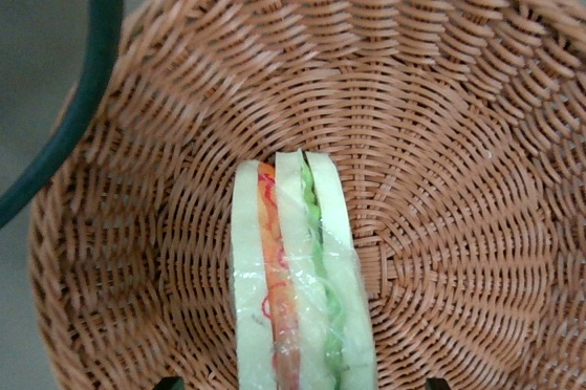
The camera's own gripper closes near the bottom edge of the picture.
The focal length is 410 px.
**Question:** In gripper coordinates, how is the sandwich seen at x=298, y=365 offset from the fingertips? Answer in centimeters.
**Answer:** 0.1 cm to the left, 2.0 cm up, 2.6 cm back

